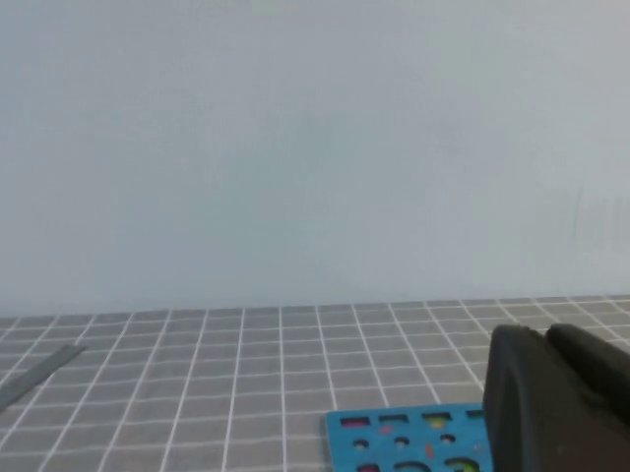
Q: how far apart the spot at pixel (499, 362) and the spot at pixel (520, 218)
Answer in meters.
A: roughly 0.652 metres
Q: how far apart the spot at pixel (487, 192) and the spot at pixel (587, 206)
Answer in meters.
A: roughly 0.123 metres
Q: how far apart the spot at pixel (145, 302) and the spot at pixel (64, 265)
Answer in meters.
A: roughly 0.104 metres
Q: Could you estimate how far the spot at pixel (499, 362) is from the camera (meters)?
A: roughly 0.112 metres
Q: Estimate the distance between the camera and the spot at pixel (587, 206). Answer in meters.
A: roughly 0.724 metres
